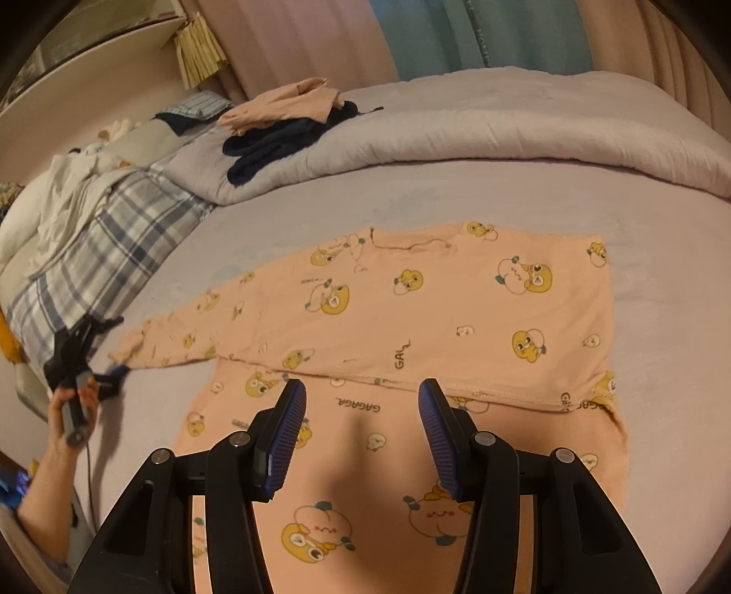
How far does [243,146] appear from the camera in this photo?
465mm

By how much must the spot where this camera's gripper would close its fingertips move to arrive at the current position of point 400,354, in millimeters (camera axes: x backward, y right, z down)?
(-42, 21, -11)

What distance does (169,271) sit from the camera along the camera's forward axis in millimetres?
476

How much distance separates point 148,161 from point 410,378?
973mm

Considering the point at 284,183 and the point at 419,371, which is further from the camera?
the point at 284,183

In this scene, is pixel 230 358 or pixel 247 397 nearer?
pixel 247 397

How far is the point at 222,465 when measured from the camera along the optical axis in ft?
0.202

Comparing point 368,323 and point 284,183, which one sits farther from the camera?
point 284,183

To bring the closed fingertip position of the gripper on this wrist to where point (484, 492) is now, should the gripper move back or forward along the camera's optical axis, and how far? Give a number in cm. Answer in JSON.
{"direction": "back", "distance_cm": 7.5}

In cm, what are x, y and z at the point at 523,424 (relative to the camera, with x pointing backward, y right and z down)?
(-12.1, 8.1, 5.7)

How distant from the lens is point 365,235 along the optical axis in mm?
282

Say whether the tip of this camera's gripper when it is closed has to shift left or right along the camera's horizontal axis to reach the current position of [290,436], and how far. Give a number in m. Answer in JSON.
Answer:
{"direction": "left", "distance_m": 0.027}

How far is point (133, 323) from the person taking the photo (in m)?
0.399

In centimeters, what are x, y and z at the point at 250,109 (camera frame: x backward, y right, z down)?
(-40.9, -21.9, -39.0)

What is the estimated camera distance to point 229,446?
7.0 cm

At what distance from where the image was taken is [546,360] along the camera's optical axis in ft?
0.434

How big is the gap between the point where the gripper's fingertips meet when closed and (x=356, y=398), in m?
0.043

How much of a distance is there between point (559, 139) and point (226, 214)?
630 millimetres

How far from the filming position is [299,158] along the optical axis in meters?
0.458

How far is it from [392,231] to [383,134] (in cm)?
21.4

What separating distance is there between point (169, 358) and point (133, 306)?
1.043 ft

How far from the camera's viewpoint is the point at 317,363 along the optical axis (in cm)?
19.2

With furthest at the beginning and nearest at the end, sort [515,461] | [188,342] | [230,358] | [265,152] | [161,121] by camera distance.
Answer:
[161,121] → [265,152] → [188,342] → [230,358] → [515,461]

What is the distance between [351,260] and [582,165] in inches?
12.58

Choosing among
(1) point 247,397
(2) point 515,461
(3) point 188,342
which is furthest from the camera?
(3) point 188,342

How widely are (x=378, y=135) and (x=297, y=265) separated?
9.99 inches

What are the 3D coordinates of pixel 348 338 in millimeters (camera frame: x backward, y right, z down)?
(-198, -11, 18)
